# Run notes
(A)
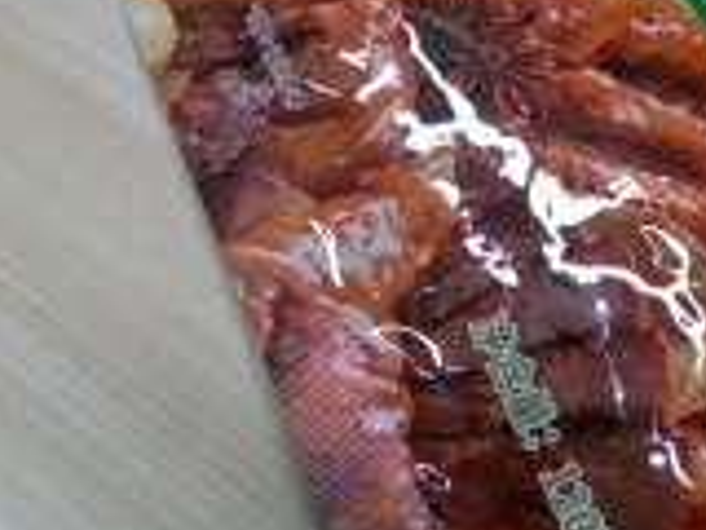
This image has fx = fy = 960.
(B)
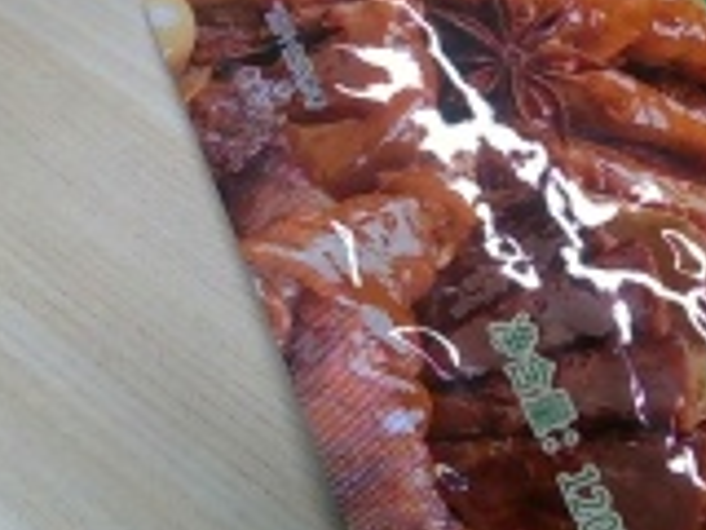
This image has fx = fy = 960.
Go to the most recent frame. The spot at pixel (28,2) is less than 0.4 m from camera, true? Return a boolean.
true
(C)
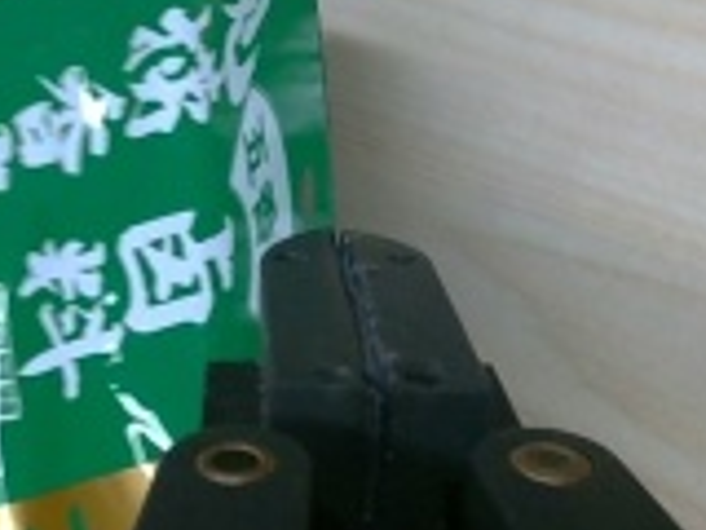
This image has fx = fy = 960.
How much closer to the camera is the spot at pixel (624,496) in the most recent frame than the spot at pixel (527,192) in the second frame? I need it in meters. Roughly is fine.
0.10
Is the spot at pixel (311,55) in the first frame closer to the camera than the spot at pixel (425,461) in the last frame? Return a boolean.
false
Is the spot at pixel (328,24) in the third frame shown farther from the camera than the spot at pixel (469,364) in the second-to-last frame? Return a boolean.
true
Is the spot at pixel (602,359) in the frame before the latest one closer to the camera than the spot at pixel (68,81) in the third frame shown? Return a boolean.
true
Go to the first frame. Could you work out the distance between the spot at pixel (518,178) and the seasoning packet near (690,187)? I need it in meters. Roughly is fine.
0.03
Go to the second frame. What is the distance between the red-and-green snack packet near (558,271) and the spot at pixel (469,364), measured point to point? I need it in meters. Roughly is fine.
0.02
